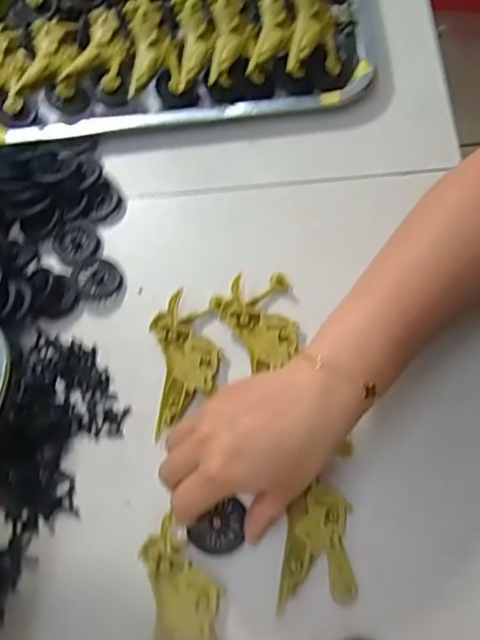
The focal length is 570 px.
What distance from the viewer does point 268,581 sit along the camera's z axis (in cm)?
34.2

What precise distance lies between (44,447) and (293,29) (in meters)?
0.38

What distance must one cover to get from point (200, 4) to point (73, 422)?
1.138 ft

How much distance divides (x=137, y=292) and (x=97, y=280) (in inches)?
1.25

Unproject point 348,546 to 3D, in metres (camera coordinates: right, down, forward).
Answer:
(0.066, 0.137, 0.354)

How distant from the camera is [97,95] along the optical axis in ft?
1.55

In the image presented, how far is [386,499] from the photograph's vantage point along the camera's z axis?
364 millimetres

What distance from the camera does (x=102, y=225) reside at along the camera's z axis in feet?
1.51

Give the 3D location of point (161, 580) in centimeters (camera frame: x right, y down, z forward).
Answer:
(-4.7, 15.7, 35.0)

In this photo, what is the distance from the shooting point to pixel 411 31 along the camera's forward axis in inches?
33.56

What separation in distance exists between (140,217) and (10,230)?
0.344ft

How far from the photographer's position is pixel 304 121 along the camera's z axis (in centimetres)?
46.8

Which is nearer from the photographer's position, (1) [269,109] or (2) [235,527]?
(2) [235,527]

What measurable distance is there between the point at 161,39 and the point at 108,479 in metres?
0.36

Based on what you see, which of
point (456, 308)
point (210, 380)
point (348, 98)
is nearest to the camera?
point (456, 308)

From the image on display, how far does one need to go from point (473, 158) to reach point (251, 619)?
1.021 feet

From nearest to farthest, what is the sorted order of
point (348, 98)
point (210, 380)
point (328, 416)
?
point (328, 416), point (210, 380), point (348, 98)

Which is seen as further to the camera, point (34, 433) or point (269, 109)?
point (269, 109)

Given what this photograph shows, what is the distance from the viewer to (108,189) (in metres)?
0.47

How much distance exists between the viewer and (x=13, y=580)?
1.219ft

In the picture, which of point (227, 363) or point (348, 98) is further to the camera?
point (348, 98)

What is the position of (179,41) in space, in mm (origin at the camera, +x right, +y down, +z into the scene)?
(-52, -241, 489)

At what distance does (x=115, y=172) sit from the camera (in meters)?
0.48
